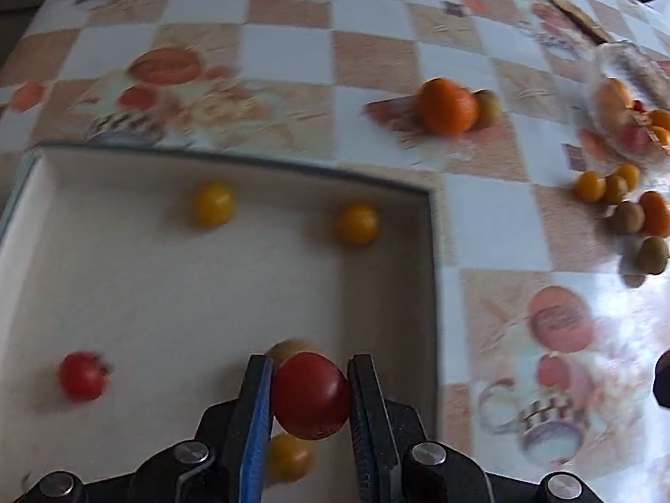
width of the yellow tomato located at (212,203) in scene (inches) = 0.9
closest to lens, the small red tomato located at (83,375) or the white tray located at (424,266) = small red tomato
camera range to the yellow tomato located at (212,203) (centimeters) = 21.2
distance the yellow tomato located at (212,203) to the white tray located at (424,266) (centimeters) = 10.6
